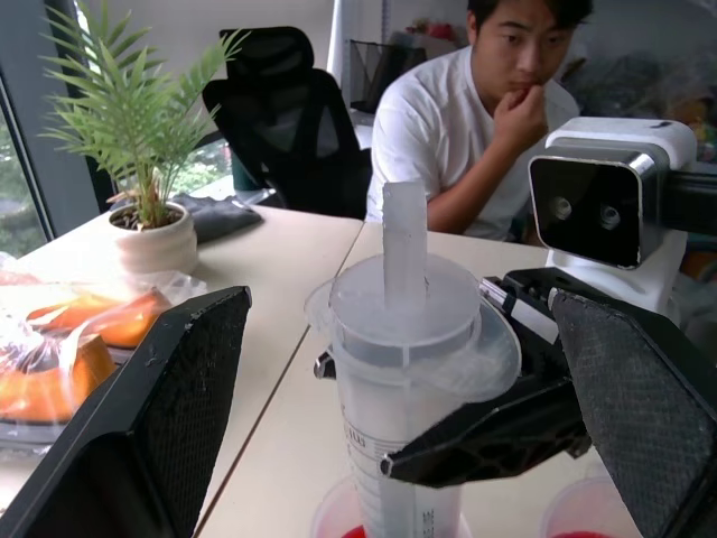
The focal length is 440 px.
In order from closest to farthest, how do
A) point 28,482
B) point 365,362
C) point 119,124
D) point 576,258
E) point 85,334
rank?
point 28,482 → point 365,362 → point 576,258 → point 85,334 → point 119,124

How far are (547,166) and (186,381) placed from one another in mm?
131

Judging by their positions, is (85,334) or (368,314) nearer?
(368,314)

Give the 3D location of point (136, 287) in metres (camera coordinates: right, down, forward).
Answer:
(-0.184, 0.013, 0.363)

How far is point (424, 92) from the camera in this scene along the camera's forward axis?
0.844 metres

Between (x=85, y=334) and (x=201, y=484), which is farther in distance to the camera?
(x=85, y=334)

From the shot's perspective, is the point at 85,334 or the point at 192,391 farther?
the point at 85,334

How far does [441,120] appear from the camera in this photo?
0.843 meters

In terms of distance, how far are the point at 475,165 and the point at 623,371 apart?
80.7 cm

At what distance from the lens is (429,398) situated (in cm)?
11.1

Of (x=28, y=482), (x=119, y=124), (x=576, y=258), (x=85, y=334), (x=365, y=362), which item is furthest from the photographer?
(x=119, y=124)

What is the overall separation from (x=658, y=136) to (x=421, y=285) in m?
0.087

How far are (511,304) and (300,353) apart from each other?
30.0cm

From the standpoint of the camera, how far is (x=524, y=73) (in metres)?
0.753

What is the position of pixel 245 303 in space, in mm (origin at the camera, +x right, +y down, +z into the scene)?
(-27, 7, 104)

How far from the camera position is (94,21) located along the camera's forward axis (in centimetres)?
42.7

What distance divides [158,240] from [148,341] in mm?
450

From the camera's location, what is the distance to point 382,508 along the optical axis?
15.6cm

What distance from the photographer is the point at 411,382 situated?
0.109m

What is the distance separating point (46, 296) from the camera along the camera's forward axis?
333 mm

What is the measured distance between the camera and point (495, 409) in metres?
0.113

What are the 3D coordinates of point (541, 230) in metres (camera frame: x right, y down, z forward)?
(0.068, -0.016, 0.165)
